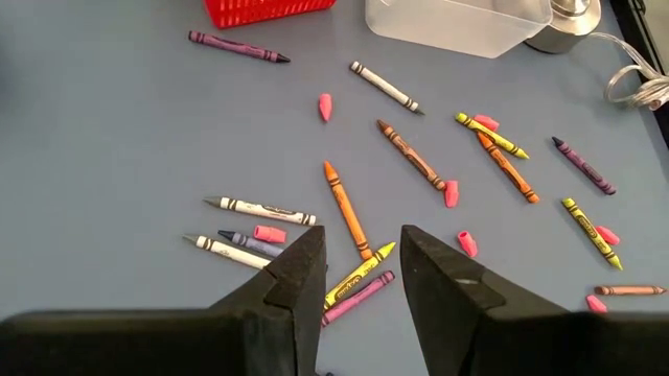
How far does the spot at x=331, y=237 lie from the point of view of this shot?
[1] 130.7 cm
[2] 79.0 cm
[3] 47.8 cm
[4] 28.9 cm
4
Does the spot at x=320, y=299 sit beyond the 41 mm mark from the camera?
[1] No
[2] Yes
2
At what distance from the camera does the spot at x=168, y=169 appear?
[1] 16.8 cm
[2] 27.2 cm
2
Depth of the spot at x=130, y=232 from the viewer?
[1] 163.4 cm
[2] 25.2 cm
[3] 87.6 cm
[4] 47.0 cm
2
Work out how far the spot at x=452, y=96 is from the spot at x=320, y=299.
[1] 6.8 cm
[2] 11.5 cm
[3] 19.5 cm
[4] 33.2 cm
4
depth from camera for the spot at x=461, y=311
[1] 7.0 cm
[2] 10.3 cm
1
